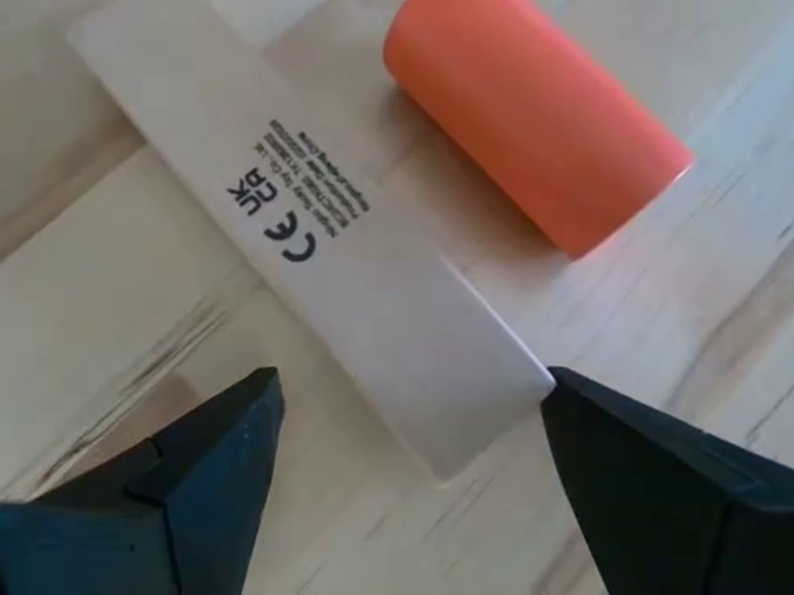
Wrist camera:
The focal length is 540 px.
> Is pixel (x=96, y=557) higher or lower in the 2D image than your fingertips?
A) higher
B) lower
B)
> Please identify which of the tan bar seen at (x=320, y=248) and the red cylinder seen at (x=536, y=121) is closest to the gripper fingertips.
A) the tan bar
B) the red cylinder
A)
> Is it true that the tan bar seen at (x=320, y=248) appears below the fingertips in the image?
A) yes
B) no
B)
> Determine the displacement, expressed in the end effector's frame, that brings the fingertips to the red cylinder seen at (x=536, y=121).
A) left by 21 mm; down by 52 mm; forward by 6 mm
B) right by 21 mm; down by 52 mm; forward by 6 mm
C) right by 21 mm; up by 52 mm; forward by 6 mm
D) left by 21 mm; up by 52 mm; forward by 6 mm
C)
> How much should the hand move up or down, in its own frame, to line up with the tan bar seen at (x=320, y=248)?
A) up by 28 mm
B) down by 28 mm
A)
